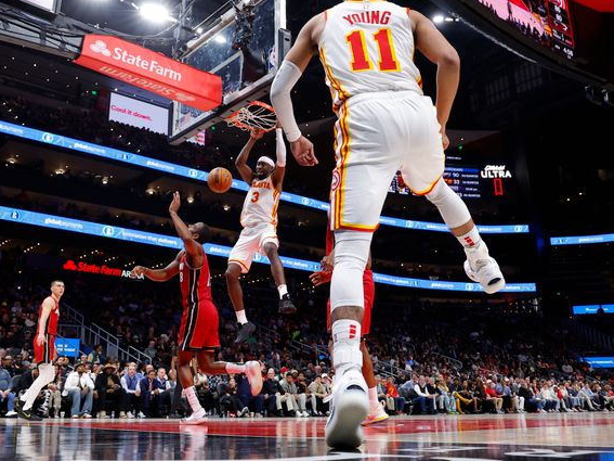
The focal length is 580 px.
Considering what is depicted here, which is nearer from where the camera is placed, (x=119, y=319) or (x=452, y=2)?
(x=452, y=2)

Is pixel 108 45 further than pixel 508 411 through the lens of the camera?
No

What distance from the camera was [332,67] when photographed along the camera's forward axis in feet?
7.70

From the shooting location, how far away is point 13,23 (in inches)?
385

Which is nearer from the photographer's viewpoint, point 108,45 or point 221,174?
point 221,174

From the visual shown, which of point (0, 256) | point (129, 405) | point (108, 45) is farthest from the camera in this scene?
point (0, 256)

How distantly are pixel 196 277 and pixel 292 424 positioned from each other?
153 cm

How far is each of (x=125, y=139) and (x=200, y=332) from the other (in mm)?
19531

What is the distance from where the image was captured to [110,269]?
74.8ft

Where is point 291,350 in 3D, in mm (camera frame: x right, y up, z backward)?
(-516, -4081, -19788)

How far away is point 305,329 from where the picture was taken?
72.2ft

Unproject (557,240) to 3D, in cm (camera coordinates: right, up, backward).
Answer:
(1335, -51, -3085)

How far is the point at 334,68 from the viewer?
2.35 metres

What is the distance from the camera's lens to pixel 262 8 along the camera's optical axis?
334 inches

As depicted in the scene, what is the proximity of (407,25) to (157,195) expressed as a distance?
2212 centimetres

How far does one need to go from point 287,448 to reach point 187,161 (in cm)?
2269

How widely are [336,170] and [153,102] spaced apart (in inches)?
1005

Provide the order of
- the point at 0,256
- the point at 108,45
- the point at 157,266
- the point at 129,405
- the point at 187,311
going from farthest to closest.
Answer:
the point at 157,266, the point at 0,256, the point at 129,405, the point at 108,45, the point at 187,311

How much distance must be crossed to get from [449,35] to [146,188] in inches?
582

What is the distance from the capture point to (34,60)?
2205 centimetres

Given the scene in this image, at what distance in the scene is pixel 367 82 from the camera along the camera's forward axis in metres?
2.30

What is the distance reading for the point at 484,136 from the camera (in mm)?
31115

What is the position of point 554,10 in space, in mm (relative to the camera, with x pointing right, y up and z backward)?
(2093, 1857, -4829)
